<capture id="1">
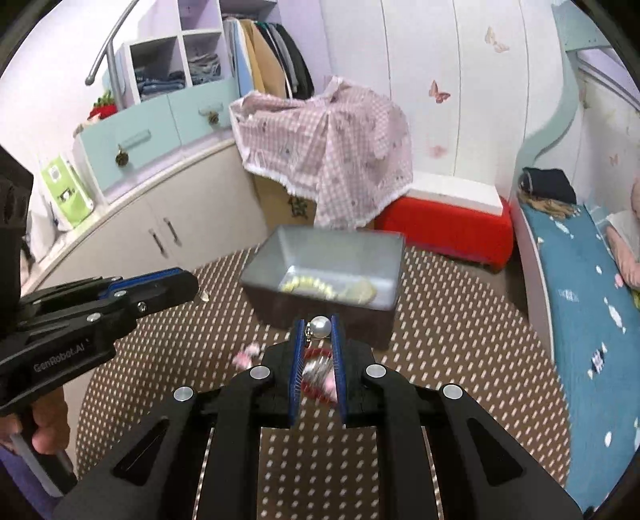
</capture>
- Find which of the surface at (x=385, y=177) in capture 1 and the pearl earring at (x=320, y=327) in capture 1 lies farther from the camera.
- The surface at (x=385, y=177) in capture 1.
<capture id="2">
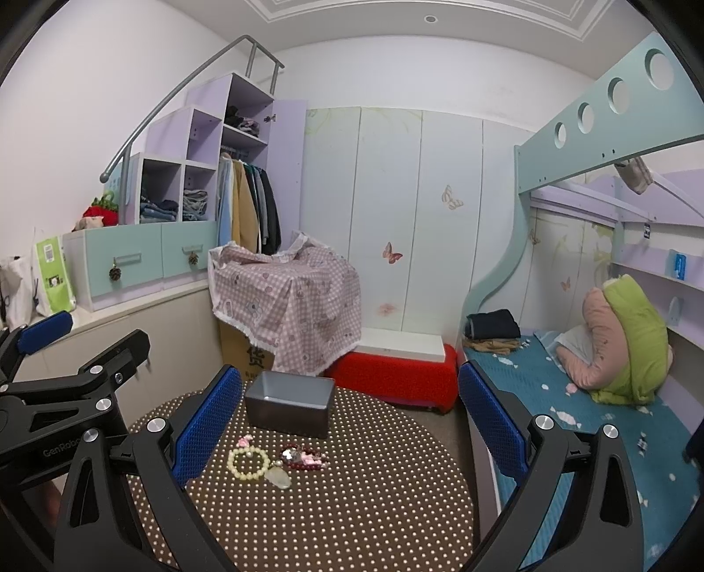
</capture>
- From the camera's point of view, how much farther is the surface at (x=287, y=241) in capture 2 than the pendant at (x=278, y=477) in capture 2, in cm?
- 145.9 cm.
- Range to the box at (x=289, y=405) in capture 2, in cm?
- 40.2 cm.
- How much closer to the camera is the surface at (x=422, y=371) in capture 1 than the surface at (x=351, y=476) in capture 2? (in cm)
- 13.8 cm.
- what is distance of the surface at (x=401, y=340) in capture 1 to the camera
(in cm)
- 22.7 cm.
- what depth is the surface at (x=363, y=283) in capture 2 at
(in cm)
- 179.4 cm.
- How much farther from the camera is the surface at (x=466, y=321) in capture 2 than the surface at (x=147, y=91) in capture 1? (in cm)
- 97.0 cm.
